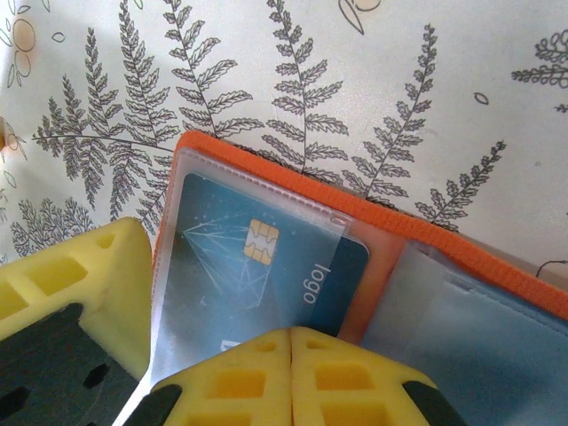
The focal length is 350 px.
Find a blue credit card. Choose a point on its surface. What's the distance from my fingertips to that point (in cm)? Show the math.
Where the fingertips would meet: at (291, 344), depth ≈ 9.3 cm
Blue credit card: at (255, 270), depth ≈ 9.4 cm
Forward = object depth − fingertip depth = 9.4 − 9.3 = 0.1 cm
Right of the fingertips ≈ -1.0 cm
Down from the fingertips ≈ -2.0 cm
Total distance = √(forward² + right² + down²) = √(0.1² + (-1.0)² + (-2.0)²) = 2.2 cm
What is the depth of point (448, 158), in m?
0.076
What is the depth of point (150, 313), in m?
0.097
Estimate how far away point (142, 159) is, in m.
0.114
